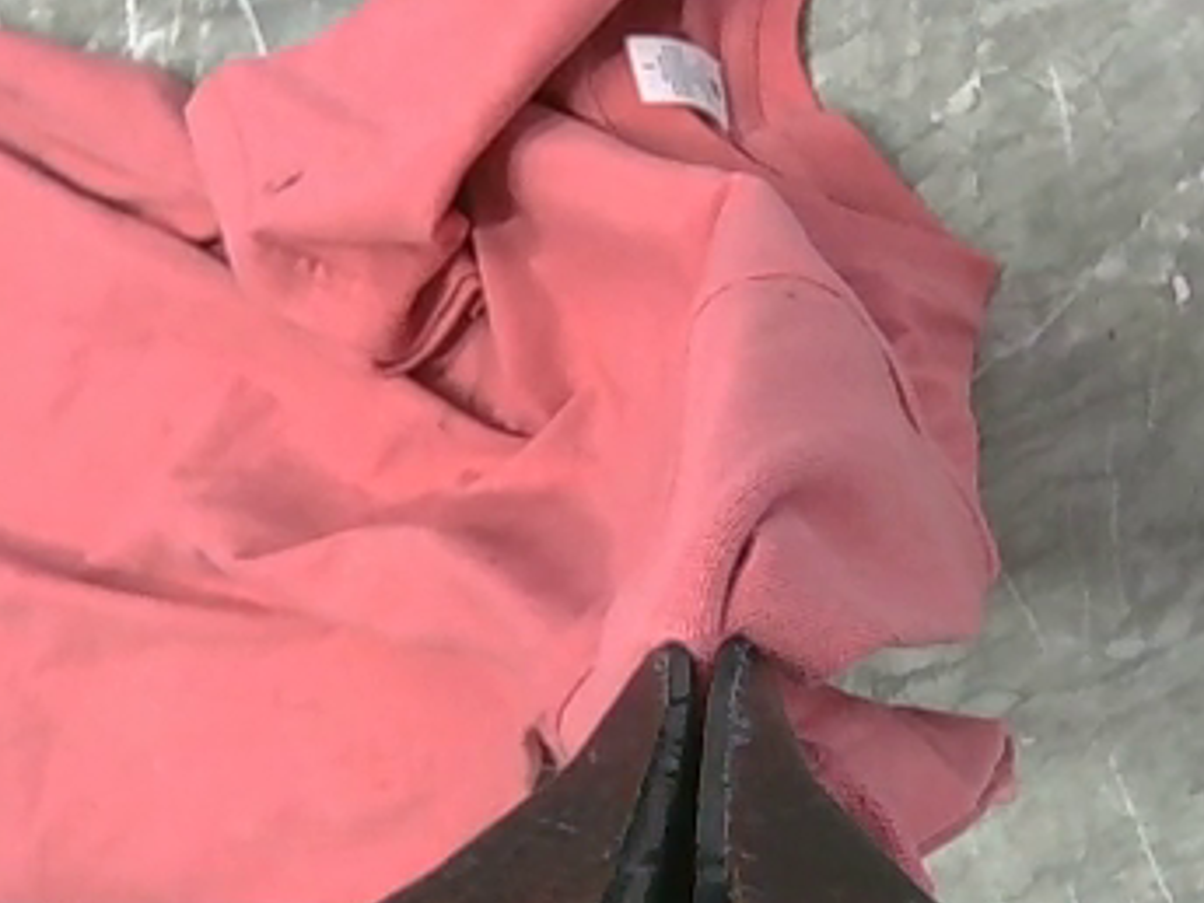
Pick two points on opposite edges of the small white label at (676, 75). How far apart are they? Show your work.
Physical size ≈ 2.9 cm
Endpoints: (629, 59), (721, 91)
Size in pixels = sqrt((721 - 629)^2 + (91 - 59)^2) = 97 px
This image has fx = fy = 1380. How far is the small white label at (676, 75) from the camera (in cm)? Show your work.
Depth = focal length * physical size / size in pixels = 1380 * 2.9 / 97 = 41.3 cm
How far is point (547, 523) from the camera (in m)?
0.407
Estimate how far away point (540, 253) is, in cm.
41.5
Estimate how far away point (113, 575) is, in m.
0.490
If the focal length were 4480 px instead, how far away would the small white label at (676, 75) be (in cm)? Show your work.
Depth = focal length * physical size / size in pixels = 4480 * 2.9 / 97 = 133.9 cm
